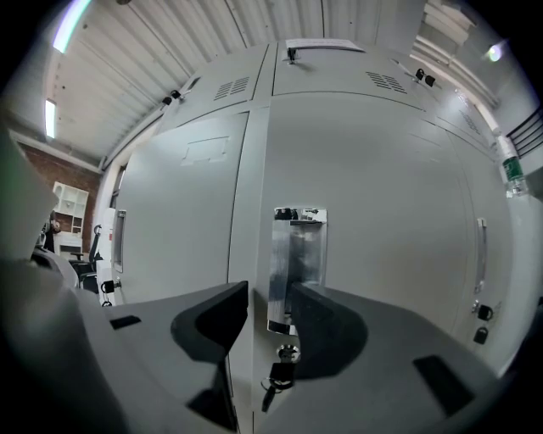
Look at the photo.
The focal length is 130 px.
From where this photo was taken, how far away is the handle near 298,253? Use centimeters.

The camera sees the handle near 298,253 at a depth of 9.9 cm.

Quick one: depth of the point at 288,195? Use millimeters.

From the lens, the point at 288,195 is about 112 mm away.

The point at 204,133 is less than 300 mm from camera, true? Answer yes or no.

yes

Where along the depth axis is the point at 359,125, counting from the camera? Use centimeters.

From the viewpoint of this photo, the point at 359,125 is 10.8 cm away.

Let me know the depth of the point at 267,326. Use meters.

From where the picture was taken, the point at 267,326 is about 0.094 m away.

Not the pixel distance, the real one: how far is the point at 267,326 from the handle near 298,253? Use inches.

Measured in 3D, the distance from the point at 267,326 to the handle near 298,253 is 2.9 in.

